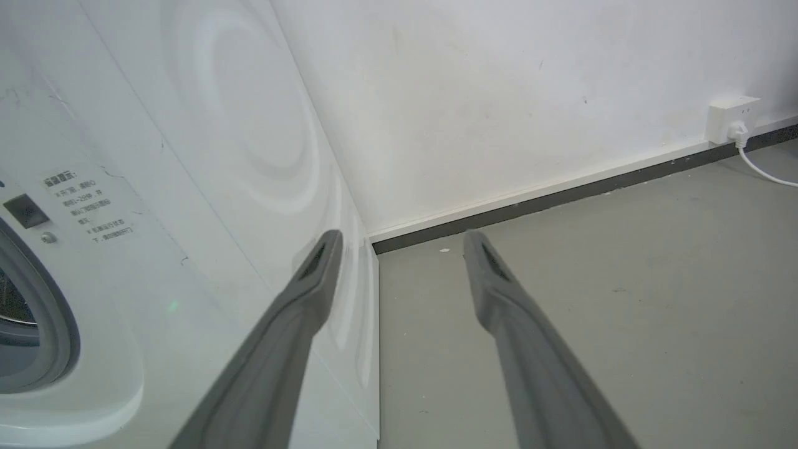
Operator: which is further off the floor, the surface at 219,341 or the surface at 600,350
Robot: The surface at 219,341
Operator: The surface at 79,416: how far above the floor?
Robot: Roughly 10.2 inches
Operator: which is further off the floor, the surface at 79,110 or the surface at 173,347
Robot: The surface at 79,110
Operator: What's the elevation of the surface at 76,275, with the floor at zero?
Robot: Roughly 16.8 inches
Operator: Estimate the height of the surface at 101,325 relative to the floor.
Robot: Roughly 14.8 inches
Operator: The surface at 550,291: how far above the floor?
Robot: Roughly 0.0 inches
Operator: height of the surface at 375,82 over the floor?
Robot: Roughly 16.6 inches
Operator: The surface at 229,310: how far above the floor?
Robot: Roughly 14.7 inches
